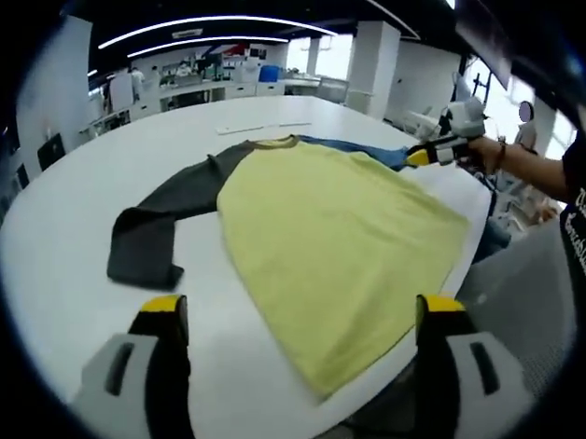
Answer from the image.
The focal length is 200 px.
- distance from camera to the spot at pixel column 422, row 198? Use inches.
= 12.6
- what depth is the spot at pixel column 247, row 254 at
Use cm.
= 20.4
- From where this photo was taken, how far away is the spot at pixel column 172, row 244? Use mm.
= 198
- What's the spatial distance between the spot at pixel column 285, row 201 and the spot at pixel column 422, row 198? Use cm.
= 26.2
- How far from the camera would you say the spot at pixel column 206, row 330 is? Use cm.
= 14.1
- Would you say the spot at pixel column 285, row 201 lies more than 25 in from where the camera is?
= no
